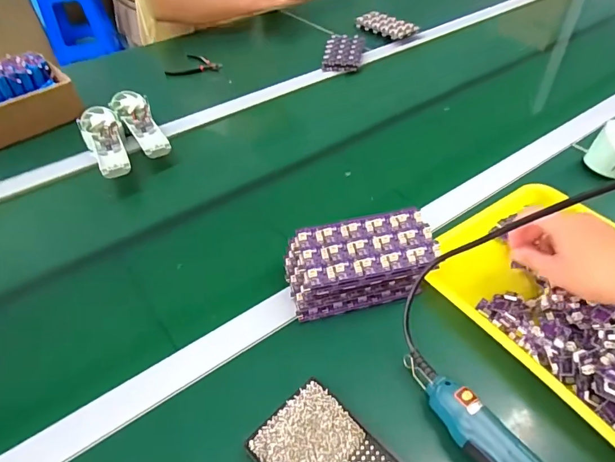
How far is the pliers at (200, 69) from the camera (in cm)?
92.7
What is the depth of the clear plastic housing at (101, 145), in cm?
67.3
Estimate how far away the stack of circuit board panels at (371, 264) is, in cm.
48.3
